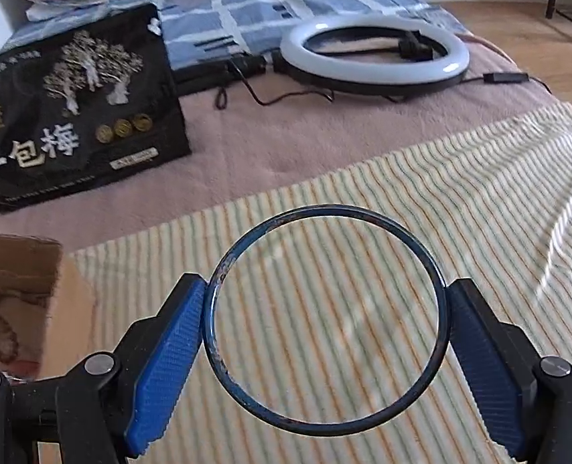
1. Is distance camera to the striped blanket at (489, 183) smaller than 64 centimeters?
Yes.
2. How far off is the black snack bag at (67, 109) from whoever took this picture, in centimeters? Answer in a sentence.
Seen from the camera, the black snack bag at (67, 109) lies at a depth of 33.9 centimeters.
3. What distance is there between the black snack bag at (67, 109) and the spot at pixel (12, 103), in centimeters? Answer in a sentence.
Measured in 3D, the distance from the black snack bag at (67, 109) to the spot at pixel (12, 103) is 6.0 centimeters.
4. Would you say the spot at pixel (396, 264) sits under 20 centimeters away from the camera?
No.
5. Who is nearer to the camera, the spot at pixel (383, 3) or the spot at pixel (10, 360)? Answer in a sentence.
Between the spot at pixel (10, 360) and the spot at pixel (383, 3), the nearer to the camera turns out to be the spot at pixel (10, 360).
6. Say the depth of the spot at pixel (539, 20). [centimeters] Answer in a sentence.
The distance between the lens and the spot at pixel (539, 20) is 144.5 centimeters.
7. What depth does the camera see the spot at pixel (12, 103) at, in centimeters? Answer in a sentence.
The scene depth at the spot at pixel (12, 103) is 31.4 centimeters.
